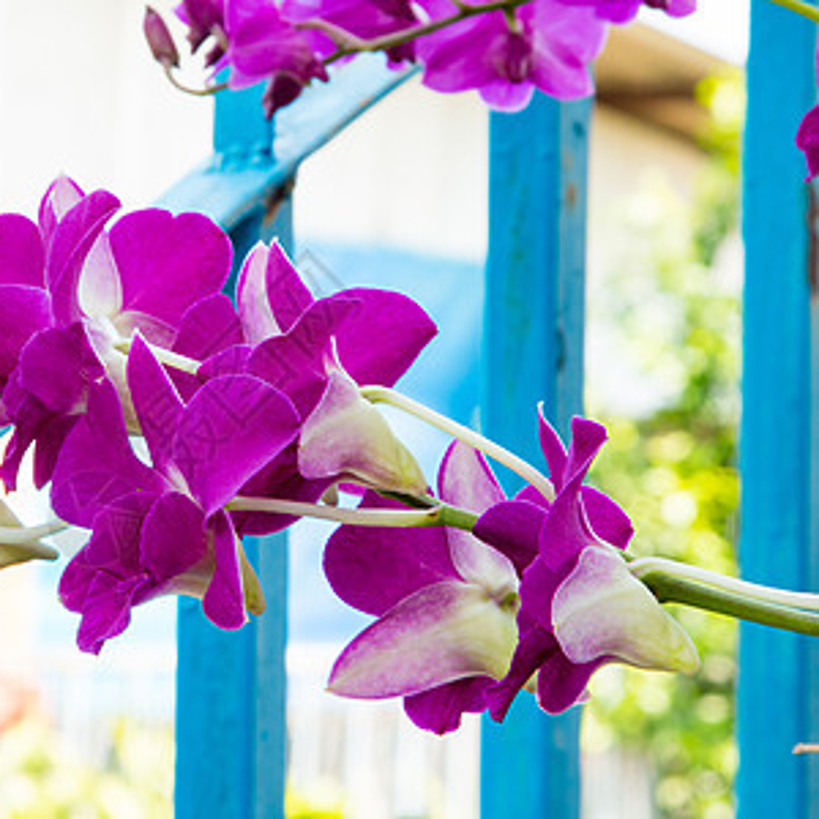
The distance between the lens and the green flower stem at column 358, row 514 is 20.6 inches.
The distance between the lens and the orchid bloom cluster at column 151, row 443 is 21.0 inches.
The distance between the lens and point column 143, row 498 is 20.8 inches.
The distance between the lens and point column 446, row 593 is 21.5 inches.
The distance between the lens and point column 550, row 563 is 20.4 inches.
The distance between the lens and point column 225, row 6 is 33.2 inches.
The Euclidean distance from point column 225, row 6 to the green flower stem at column 358, row 514 measures 14.6 inches.
